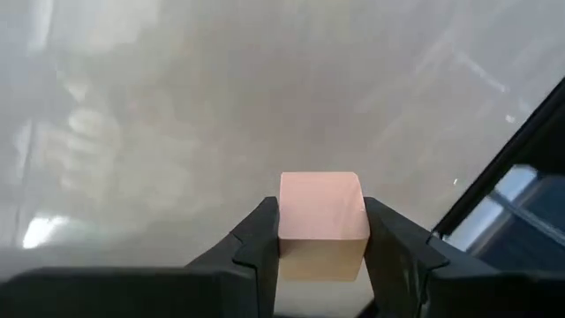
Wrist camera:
How far is it from the surface at (97,251) over to the surface at (155,14)?
Answer:
approx 0.13 m
What's the camera depth reading for the surface at (406,129)?
Answer:
It's about 0.17 m away.
Depth of the surface at (97,251) from the viewer?
Answer:
Roughly 0.15 m.
How far does the camera sit from the surface at (337,20)?
Answer:
That's 0.13 m.
how far between the surface at (29,176) and the surface at (249,218)
Answer:
My estimate is 0.11 m.
Quick one: the surface at (249,218) or the surface at (155,14), which is farther out from the camera?
Answer:
Farther: the surface at (155,14)
